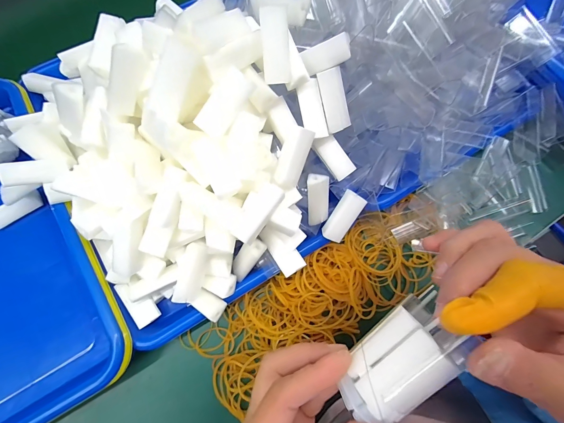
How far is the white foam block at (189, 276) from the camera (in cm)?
22.2
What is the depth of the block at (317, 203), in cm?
24.8
